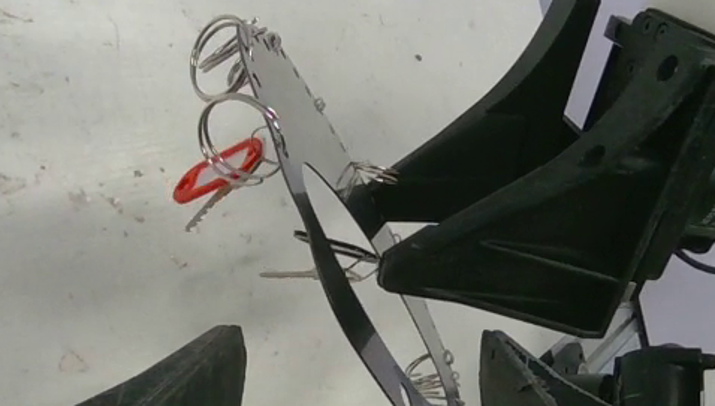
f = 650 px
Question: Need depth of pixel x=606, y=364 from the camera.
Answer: roughly 69.6cm

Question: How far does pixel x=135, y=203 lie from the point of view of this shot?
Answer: roughly 31.8cm

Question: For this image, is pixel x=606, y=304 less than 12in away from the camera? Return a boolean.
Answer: true

